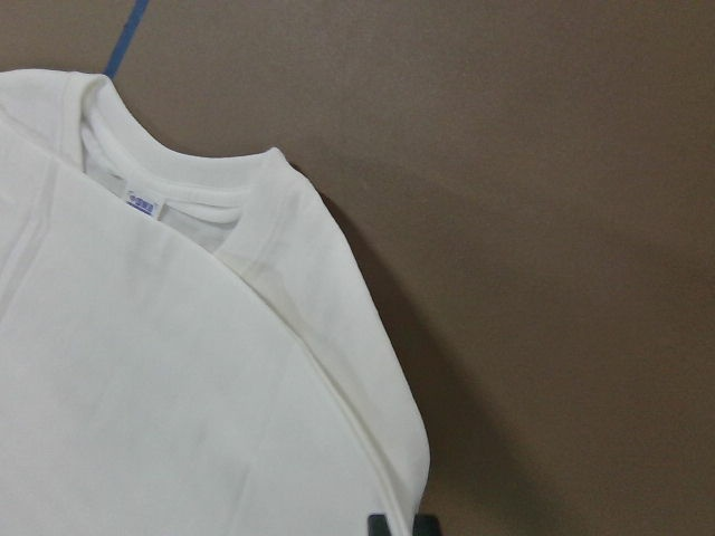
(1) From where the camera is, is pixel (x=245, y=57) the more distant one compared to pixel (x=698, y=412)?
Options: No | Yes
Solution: Yes
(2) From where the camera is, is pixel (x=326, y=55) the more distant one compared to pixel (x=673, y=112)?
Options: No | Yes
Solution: Yes
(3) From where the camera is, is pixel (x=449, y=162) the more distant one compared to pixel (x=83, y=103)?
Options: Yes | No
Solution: No
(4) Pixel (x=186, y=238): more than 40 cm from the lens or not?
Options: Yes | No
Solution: No
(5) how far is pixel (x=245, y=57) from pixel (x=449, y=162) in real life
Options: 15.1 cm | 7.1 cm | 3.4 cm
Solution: 15.1 cm
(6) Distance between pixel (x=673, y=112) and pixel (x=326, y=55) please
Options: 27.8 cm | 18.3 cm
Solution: 18.3 cm
